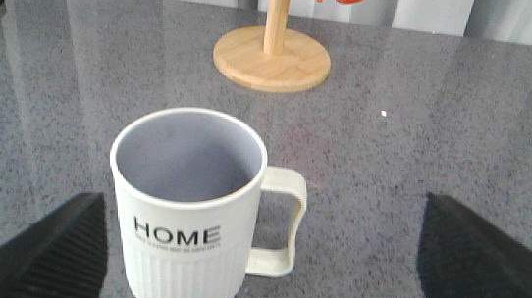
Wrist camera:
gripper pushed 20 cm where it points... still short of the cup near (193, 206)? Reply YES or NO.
NO

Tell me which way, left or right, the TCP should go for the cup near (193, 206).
left

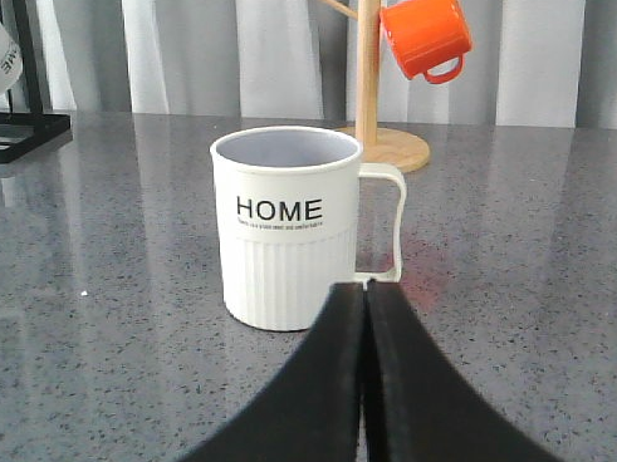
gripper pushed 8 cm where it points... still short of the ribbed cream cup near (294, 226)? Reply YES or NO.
YES

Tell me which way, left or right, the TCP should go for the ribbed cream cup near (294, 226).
left

